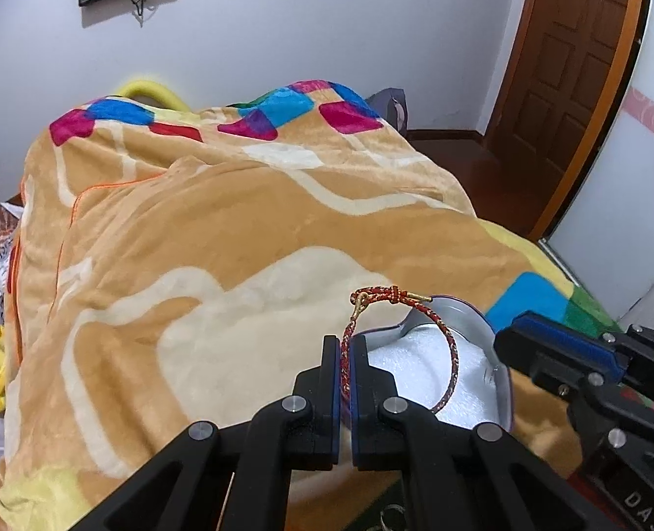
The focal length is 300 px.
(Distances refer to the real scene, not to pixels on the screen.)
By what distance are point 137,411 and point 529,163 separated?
2.122 m

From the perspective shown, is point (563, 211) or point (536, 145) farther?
point (536, 145)

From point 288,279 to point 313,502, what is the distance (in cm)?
14.8

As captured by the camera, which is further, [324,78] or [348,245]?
[324,78]

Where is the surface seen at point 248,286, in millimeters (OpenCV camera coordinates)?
(-56, 15, 210)

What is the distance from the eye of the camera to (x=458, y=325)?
0.174 meters

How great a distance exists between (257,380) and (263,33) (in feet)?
4.420

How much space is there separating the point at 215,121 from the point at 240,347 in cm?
58.7

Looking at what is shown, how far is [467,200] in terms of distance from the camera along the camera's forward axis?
489 millimetres

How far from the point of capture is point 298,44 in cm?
107.5

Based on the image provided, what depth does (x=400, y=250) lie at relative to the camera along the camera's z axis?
24.7cm

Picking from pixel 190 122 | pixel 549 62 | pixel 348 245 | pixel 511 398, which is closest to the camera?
pixel 511 398

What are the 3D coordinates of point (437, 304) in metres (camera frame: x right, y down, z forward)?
(0.069, 0.024, 0.179)

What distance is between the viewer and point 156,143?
0.387 meters

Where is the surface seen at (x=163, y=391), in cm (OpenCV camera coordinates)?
(-10.0, 7.5, 15.2)

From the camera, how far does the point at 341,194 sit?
279mm

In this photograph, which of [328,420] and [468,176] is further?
[468,176]

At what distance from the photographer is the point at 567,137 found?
1.207 m

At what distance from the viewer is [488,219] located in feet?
4.275

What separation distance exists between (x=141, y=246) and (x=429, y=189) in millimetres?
409

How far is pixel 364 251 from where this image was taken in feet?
0.794

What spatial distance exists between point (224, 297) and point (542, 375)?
0.193m

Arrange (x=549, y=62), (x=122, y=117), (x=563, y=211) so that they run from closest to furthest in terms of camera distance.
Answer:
(x=122, y=117) → (x=563, y=211) → (x=549, y=62)
